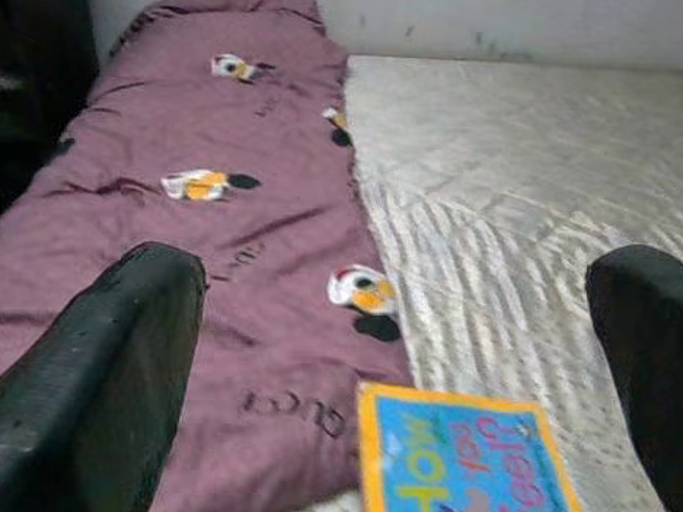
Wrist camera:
How much distance separates the camera from the book near column 471, row 485? Roughly is fine. Tell me briefly. Answer: Estimated at 0.49 meters.
the depth at pixel column 552, row 402? Roughly is fine. Tell me briefly. Answer: 0.59 meters, roughly.
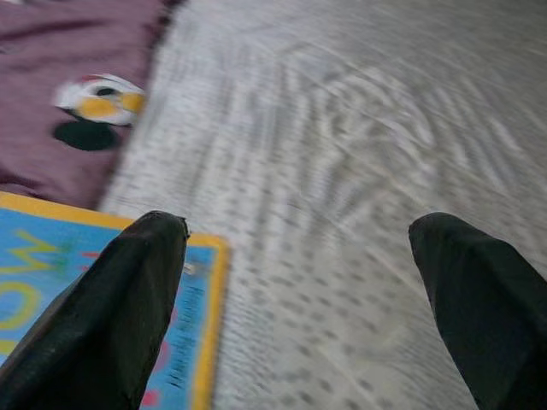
How much distance separates the camera from the book near column 41, row 272? Roughly is fine. Tell me briefly. Answer: Estimated at 0.23 meters.
the depth at pixel column 228, row 356? Roughly is fine. Tell me briefly. Answer: 0.24 meters, roughly.
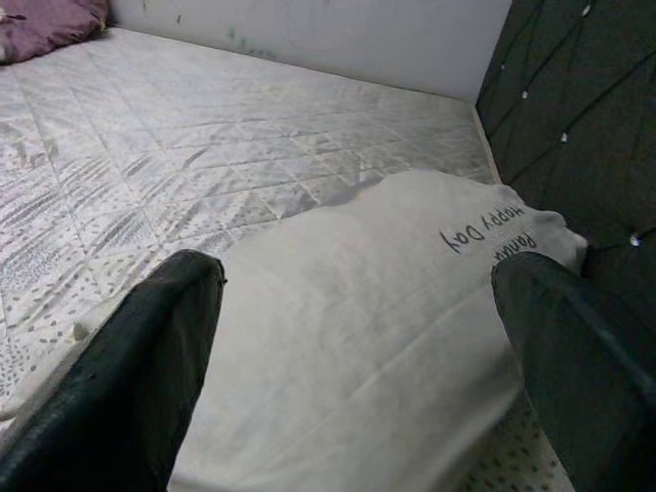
How much distance separates the camera from the pillow near column 359, row 339? Roughly is fine. Tell me briefly. Answer: Estimated at 0.33 meters.
the depth at pixel column 69, row 36? Roughly is fine. Tell me briefly. Answer: 1.20 meters, roughly.
